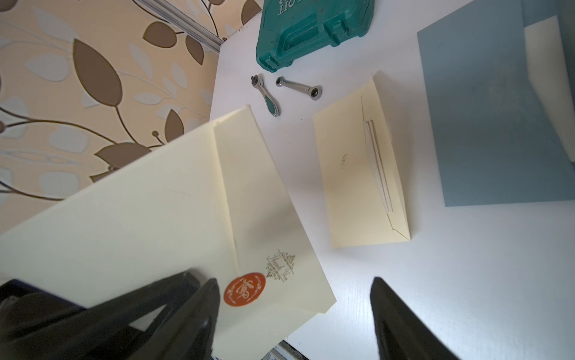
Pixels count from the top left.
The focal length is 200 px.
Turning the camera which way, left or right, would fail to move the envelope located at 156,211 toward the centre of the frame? Right.
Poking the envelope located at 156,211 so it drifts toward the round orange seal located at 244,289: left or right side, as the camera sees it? Left.
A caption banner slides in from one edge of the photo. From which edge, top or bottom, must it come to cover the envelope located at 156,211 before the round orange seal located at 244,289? Top.
